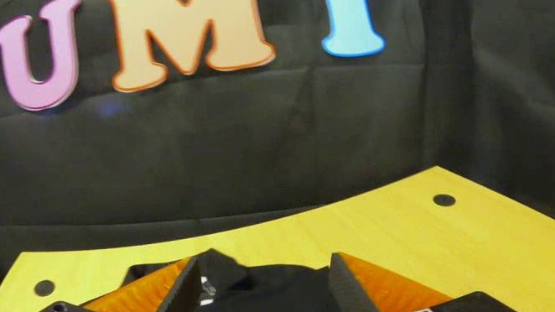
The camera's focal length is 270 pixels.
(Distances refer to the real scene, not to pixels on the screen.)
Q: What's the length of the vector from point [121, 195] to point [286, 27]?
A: 56 cm.
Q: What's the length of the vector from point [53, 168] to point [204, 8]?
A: 53 cm.
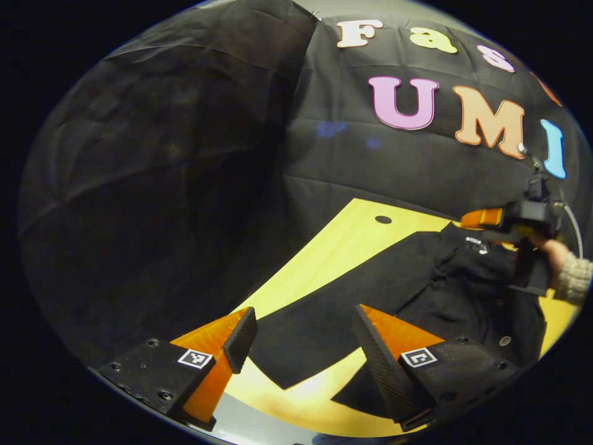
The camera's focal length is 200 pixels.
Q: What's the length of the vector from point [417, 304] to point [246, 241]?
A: 64 cm.
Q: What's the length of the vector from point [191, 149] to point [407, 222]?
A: 61 cm.
